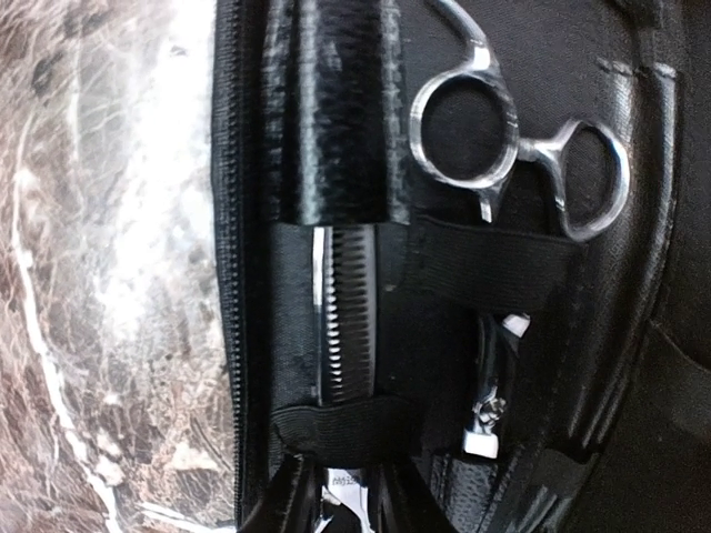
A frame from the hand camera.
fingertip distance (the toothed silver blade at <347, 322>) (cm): 4.3
